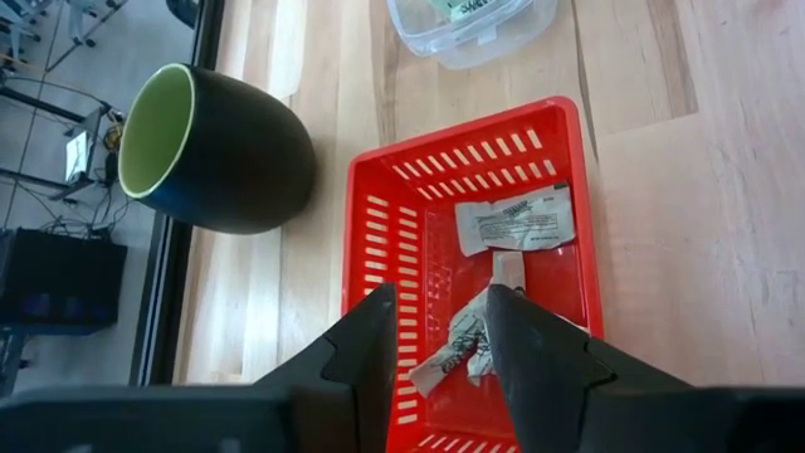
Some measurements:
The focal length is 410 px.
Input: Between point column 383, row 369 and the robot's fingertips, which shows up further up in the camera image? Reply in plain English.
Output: The robot's fingertips are further up in the camera image.
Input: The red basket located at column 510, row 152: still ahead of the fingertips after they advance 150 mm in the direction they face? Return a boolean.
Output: False
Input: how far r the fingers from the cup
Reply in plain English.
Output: From the end effector fingertips to the cup it is 179 mm.
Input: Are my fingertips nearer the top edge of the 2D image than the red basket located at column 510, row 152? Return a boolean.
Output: False.
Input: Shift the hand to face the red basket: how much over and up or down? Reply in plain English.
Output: In the plane at right angles to the fingers, the tool must move to align with the red basket by 38 mm to the right and 25 mm up.
